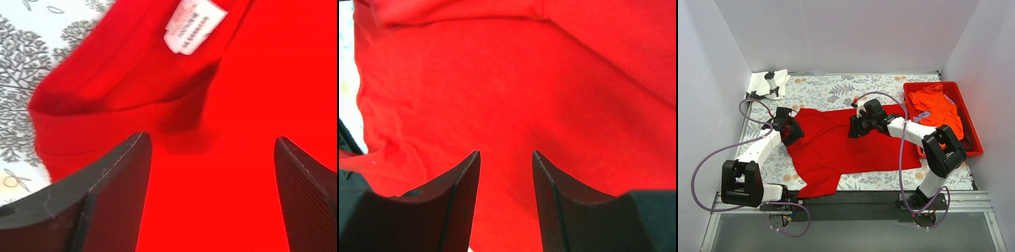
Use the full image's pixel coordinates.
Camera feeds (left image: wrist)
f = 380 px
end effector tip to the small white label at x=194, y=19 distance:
5.2 cm
